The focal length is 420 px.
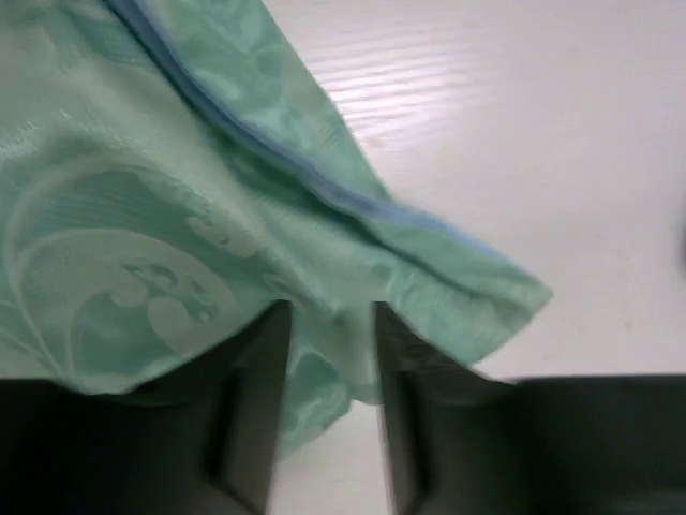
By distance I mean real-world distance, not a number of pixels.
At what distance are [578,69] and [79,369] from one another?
28.6cm

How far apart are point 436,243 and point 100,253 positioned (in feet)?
0.498

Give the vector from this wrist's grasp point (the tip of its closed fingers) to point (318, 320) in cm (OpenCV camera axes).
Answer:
(-0.7, 1.1, 4.9)

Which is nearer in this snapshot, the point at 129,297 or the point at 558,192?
the point at 129,297

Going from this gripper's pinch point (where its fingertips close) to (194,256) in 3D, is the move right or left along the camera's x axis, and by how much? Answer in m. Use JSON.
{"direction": "left", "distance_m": 0.061}

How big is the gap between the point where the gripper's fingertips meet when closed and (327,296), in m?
0.047

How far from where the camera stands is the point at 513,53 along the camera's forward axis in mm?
210

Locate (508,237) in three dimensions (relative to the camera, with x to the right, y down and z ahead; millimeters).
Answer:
(86, -14, 220)

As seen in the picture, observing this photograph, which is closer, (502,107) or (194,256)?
(194,256)

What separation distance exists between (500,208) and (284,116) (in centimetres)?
11.8

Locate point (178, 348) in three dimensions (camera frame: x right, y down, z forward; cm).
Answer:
(-7.7, 3.9, 19.1)

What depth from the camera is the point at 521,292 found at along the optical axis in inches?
8.56

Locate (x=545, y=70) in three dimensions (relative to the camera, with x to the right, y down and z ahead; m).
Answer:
(0.104, -0.100, 0.216)

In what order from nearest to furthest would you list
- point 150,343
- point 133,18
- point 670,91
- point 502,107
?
point 133,18 → point 150,343 → point 502,107 → point 670,91

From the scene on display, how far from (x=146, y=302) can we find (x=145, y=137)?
0.229ft

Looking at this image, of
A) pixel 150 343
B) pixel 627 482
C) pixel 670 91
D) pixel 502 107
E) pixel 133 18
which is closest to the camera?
pixel 627 482

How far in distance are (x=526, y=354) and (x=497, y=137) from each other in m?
0.118

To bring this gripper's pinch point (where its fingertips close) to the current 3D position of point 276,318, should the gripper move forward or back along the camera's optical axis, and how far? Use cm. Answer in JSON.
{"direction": "back", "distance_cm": 2.6}

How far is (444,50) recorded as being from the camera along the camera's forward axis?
0.201m

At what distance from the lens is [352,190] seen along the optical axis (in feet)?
0.635

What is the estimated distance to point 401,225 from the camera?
199 mm

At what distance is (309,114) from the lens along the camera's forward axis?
18.6 cm

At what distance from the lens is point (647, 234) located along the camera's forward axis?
0.242 meters

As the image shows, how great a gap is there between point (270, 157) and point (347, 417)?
135 mm

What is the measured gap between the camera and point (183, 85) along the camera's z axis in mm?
173

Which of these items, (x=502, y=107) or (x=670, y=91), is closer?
(x=502, y=107)

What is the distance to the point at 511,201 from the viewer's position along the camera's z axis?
0.719ft
